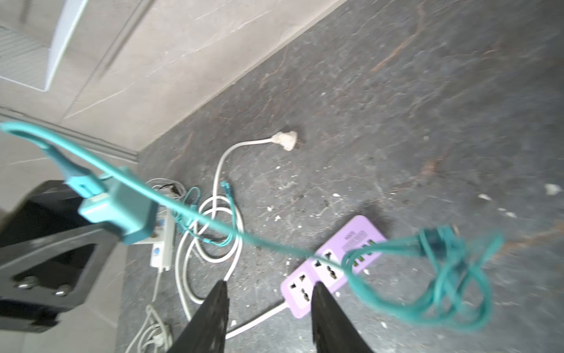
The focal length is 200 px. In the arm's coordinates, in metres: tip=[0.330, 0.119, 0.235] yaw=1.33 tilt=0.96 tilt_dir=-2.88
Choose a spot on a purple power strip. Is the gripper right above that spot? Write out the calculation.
Purple power strip: at (298, 291)
Where the gripper would land: (354, 263)
Error right in the picture ≈ -0.082 m
Error up in the picture ≈ -0.038 m
Picture right, in the arm's axes = (cos(yaw), sin(yaw)) = (cos(1.33), sin(1.33)) = (0.238, 0.971)
Picture up, in the arm's axes = (-sin(yaw), cos(yaw)) = (-0.971, 0.238)
Move = error right × picture right + error up × picture up = -0.082 × (0.238, 0.971) + (-0.038) × (-0.971, 0.238) = (0.017, -0.089) m
Target = tip + move = (0.330, 0.119) + (0.017, -0.089) = (0.347, 0.030) m
Distance to move = √(0.017² + (-0.089)²) = 0.091 m
Lined up (within 0.02 m)? 0.091 ≥ 0.02, so no
